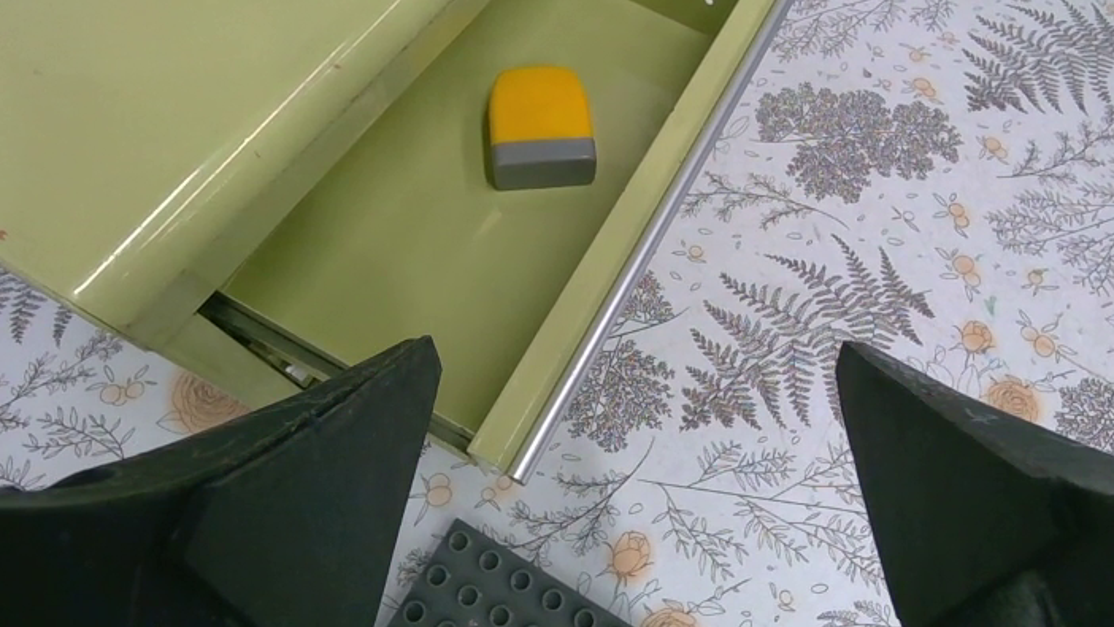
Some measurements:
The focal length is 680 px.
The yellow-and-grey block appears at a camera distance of 28.6 centimeters.
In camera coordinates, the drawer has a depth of 27.5 centimeters.
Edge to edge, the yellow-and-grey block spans 4.2 centimeters.
